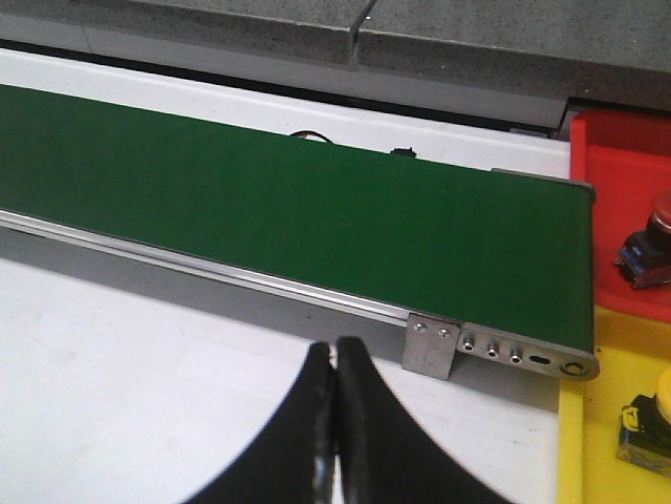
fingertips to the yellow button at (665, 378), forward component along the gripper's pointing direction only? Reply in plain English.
It's 147 millimetres.

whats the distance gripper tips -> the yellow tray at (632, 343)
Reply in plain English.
I estimate 338 millimetres.

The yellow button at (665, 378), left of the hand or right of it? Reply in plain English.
Easy: right.

